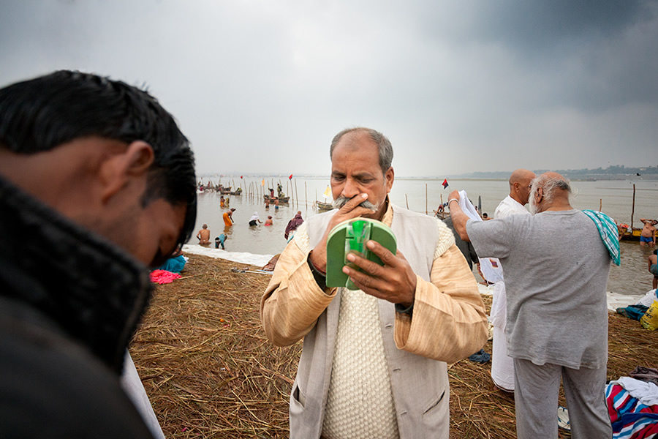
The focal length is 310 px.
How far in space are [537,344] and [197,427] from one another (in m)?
3.33

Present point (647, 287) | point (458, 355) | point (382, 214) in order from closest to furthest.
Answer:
point (458, 355) → point (382, 214) → point (647, 287)

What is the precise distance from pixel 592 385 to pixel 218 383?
12.6 feet

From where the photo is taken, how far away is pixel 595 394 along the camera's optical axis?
262 cm

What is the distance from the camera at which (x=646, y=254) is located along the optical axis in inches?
646

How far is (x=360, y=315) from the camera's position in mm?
1757

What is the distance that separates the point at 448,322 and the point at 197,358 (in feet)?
13.1

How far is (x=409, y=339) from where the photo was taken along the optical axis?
56.8 inches

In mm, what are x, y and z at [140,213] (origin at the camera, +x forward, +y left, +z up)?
(641, 386, 13)

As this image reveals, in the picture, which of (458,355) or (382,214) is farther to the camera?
(382,214)

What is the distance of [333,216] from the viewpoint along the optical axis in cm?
178

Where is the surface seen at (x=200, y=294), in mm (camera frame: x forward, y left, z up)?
(6801, 2792, -1631)

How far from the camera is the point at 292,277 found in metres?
1.58

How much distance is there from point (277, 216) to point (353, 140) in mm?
34194

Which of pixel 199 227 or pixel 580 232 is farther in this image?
pixel 199 227

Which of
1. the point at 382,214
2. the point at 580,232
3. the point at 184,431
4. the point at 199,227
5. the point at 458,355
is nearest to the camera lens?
the point at 458,355

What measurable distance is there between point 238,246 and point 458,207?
1660cm

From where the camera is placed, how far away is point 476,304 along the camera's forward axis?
5.58 ft

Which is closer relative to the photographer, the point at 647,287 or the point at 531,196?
the point at 531,196

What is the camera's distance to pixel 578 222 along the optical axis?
2613mm

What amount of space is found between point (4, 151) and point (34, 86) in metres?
0.16

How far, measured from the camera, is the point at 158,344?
15.2 ft

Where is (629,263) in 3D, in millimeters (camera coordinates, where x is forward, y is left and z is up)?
(14352, -13815, -2031)
